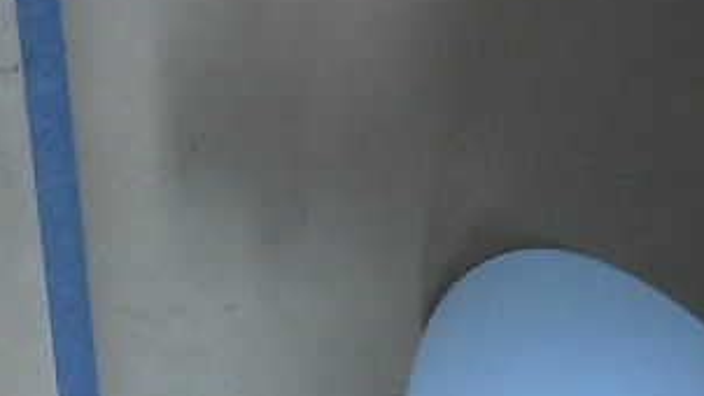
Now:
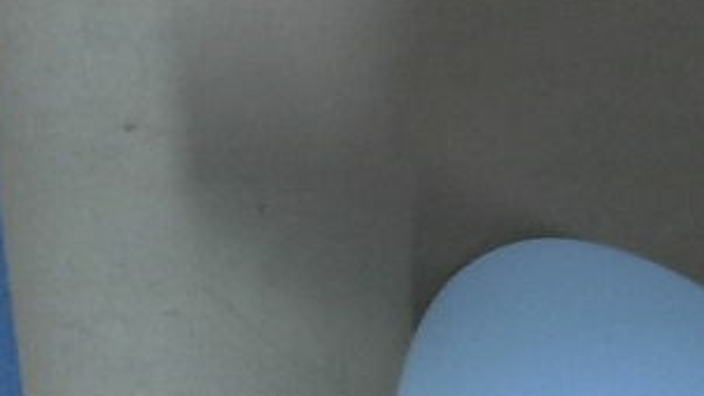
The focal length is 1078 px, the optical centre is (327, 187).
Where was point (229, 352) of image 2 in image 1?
[274, 342]
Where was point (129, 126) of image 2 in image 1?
[192, 147]
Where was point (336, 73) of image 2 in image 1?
[367, 102]
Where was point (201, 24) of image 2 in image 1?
[254, 61]
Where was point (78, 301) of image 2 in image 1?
[146, 297]
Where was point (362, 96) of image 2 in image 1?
[389, 121]
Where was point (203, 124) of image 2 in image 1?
[255, 145]
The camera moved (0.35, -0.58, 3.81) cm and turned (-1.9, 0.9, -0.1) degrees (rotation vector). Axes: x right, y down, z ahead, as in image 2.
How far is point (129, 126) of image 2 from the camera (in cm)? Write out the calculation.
Match in image 1: (192, 147)
Lens distortion: small
Without the rotation = (192, 147) rotated by (1.9, -0.9, 0.1) degrees = (175, 111)
Parallax in x = 175 − 129 = 46 px
Pixels from centre = 175 − 327 = -152 px
Depth = (focal length × move right − pixels from centre × move ahead) / parallax = (1078 × 0.35 − (-152) × 3.81) / 46 = (377.3 − (-579.12)) / 46 = 956.42 / 46 = 20.8 cm
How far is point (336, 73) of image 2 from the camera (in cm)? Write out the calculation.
Match in image 1: (367, 102)
Lens distortion: small
Without the rotation = (367, 102) rotated by (1.9, -0.9, 0.1) degrees = (350, 66)
Parallax in x = 350 − 336 = 14 px
Pixels from centre = 350 − 327 = 23 px
Depth = (focal length × move right − pixels from centre × move ahead) / parallax = (1078 × 0.35 − 23 × 3.81) / 14 = (377.3 − 87.63) / 14 = 289.67 / 14 = 20.7 cm
